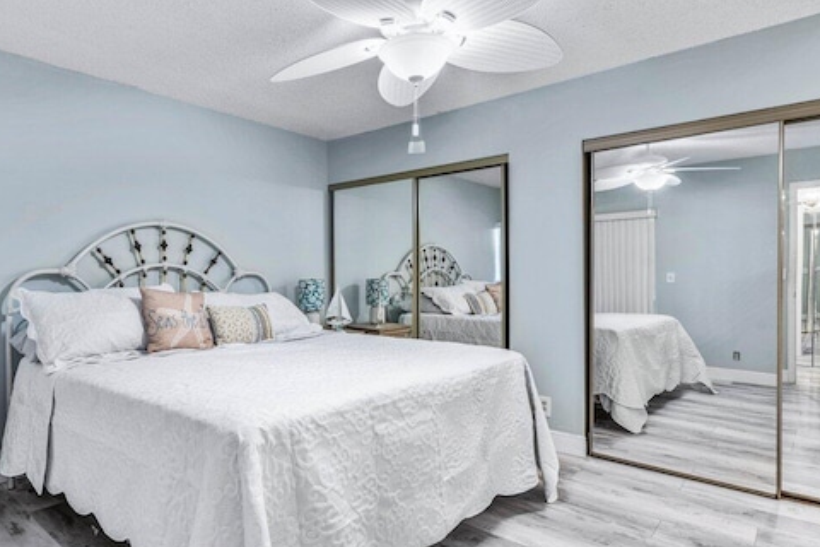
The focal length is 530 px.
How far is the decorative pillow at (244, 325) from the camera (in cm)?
322.3
